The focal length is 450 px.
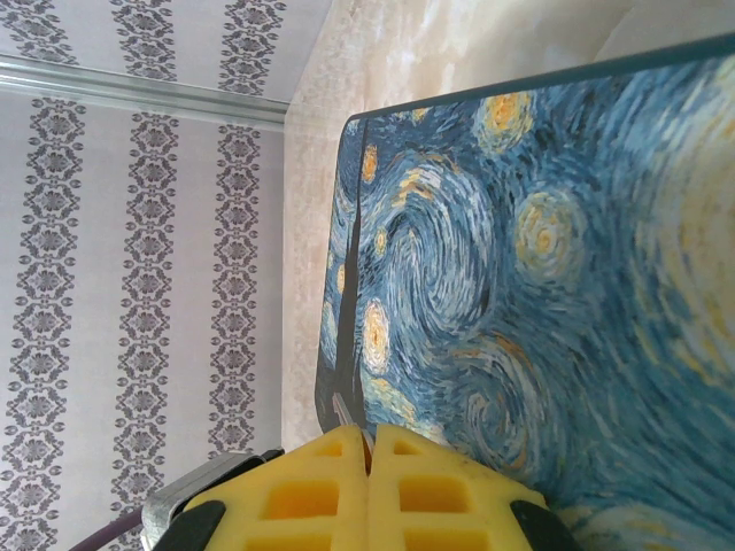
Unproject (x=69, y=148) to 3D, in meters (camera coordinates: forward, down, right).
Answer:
(0.679, -0.200, -0.454)

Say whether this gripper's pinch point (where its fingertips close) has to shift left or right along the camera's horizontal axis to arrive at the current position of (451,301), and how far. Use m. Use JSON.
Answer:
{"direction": "right", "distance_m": 0.018}

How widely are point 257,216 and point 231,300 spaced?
15.0cm

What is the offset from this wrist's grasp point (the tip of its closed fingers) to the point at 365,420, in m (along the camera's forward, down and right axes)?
(0.050, 0.009, -0.001)

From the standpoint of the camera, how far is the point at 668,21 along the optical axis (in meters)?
0.130

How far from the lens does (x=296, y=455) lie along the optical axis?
78 millimetres

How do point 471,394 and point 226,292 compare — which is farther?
point 226,292

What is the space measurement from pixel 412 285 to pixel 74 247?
2.345ft

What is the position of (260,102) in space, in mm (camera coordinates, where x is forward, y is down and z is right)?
(766, -303, -183)

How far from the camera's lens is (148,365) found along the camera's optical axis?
68.8 centimetres

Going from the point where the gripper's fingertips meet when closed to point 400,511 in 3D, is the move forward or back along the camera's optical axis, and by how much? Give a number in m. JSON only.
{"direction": "back", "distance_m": 0.032}

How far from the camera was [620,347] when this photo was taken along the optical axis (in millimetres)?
61

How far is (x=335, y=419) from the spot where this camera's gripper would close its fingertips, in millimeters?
82

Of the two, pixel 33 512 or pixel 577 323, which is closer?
pixel 577 323

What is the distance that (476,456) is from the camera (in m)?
0.091

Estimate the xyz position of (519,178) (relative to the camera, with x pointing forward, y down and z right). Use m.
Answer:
(0.079, -0.018, 0.027)

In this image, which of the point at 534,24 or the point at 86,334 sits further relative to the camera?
the point at 86,334

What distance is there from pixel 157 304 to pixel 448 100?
698mm

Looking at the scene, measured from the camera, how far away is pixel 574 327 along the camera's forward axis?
68 millimetres

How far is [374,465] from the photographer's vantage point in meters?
0.074

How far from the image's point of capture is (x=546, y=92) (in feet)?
0.243

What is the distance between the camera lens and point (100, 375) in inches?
26.13

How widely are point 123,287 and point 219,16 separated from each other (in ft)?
1.348

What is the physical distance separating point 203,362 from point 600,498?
724mm

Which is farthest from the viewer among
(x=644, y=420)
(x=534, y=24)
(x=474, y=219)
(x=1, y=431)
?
(x=1, y=431)

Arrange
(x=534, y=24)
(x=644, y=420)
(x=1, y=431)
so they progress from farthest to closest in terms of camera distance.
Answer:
(x=1, y=431) > (x=534, y=24) > (x=644, y=420)

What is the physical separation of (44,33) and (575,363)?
0.780 m
